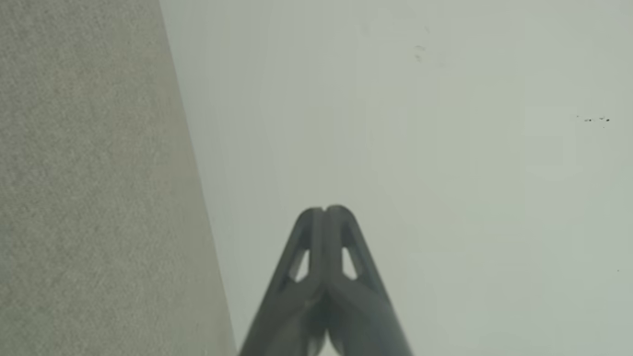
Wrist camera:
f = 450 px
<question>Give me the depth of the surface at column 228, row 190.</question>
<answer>69.3 centimeters</answer>
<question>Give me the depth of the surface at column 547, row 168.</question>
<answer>66.3 centimeters</answer>
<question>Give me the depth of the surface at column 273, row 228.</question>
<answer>73.0 centimeters</answer>
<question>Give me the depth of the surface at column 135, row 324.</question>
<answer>29.5 centimeters</answer>
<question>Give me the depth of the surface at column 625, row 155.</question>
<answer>62.9 centimeters</answer>
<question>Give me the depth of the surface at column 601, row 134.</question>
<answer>62.7 centimeters</answer>
